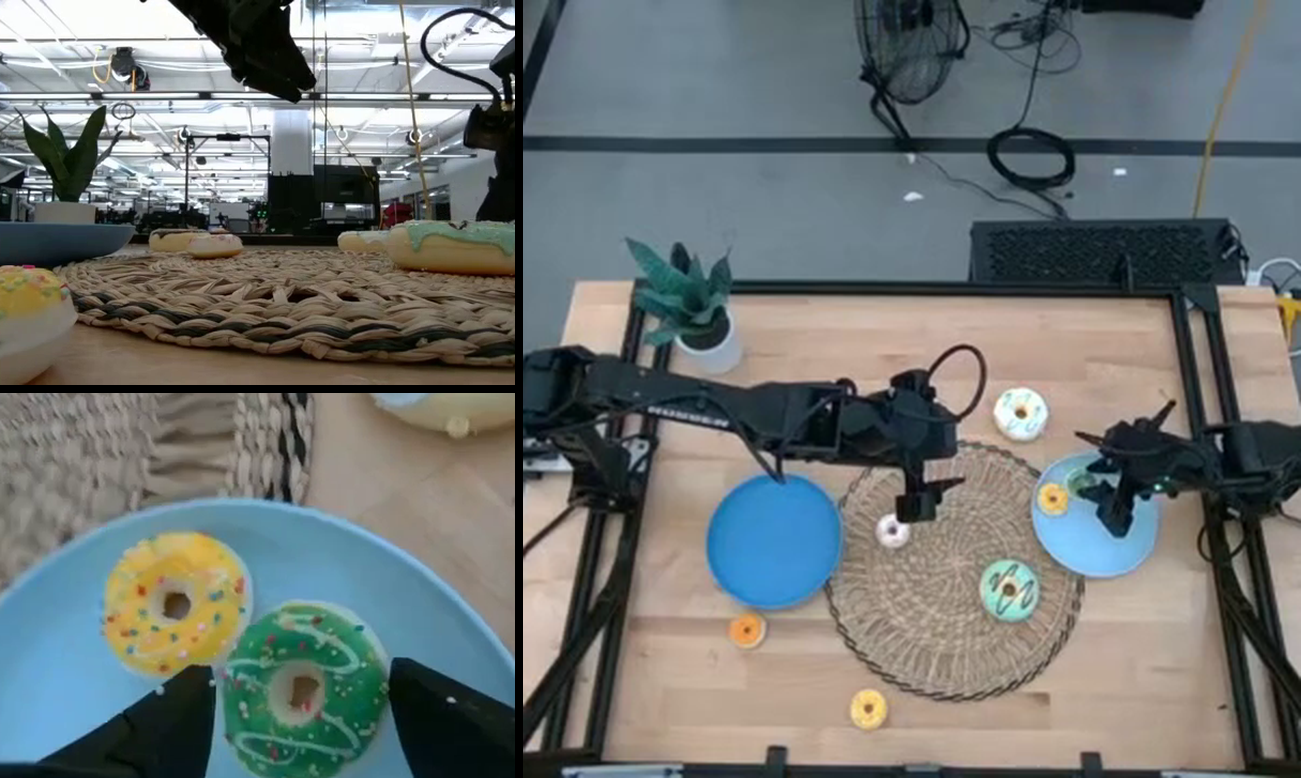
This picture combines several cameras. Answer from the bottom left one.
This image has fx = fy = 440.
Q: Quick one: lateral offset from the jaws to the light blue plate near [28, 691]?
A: 87 mm to the left
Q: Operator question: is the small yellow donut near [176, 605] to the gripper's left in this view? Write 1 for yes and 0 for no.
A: 1
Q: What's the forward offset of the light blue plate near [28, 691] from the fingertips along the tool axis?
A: 28 mm
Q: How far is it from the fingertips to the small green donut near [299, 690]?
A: 5 mm
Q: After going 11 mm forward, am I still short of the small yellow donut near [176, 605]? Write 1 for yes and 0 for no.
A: 1
